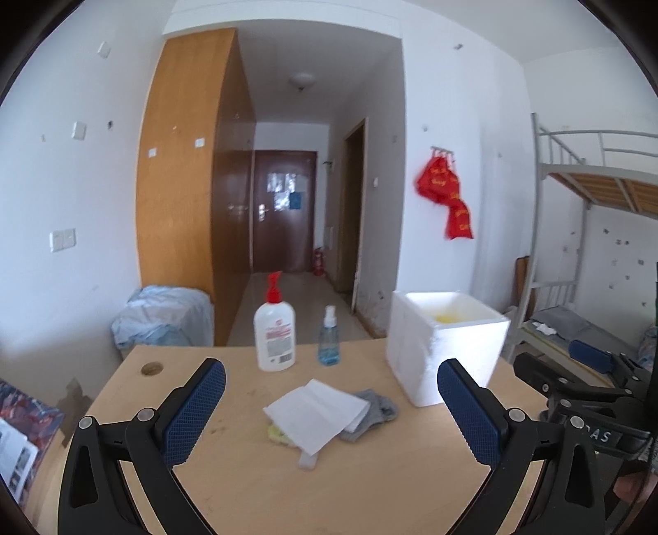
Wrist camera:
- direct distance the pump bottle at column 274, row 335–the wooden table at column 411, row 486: 13.7 in
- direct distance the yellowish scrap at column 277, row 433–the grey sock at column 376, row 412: 6.2 in
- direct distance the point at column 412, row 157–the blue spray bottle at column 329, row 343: 59.1 in
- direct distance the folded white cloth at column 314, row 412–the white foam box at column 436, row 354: 8.2 in
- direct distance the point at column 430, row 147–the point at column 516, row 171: 40.5 in
